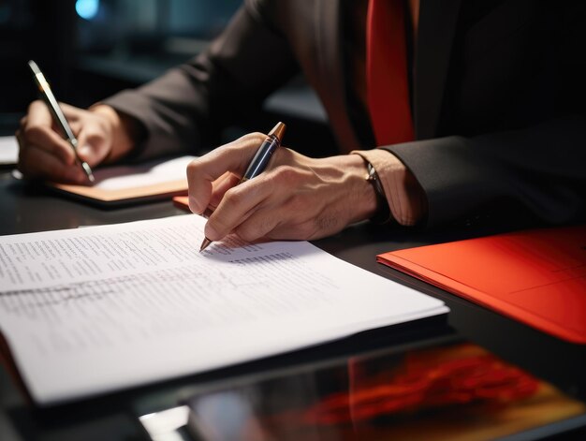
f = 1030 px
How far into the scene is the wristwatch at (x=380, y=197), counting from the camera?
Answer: 0.875 m
